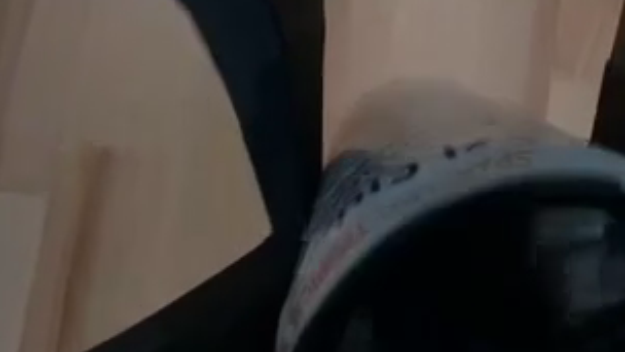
**What's the length of the vector from the can near (541, 336) to the spot at (480, 21)?
A) 49.5 centimetres B) 18.5 centimetres C) 11.3 centimetres D) 30.3 centimetres**
D

**please estimate depth for the can near (541, 336)
A) 21.4 centimetres B) 11.8 centimetres C) 6.5 centimetres**
C

**Does the gap between the lens and the spot at (171, 54) exceed 73 centimetres?
A) Yes B) No**
B

**When you look at this photo, can you tell me which of the two, the spot at (480, 21) or the spot at (138, 348), is positioned farther away from the camera that took it?
A) the spot at (480, 21) B) the spot at (138, 348)**
A

**Estimate the true distance between the spot at (81, 215) and the spot at (615, 202).
A) 27.9 centimetres B) 51.7 centimetres**
A

**Camera-to-spot at (81, 215) range?
A) 52.5 centimetres B) 31.1 centimetres**
B

**Distance from camera: which is greater, the spot at (545, 254) or the spot at (25, 299)?
A) the spot at (25, 299) B) the spot at (545, 254)**
A

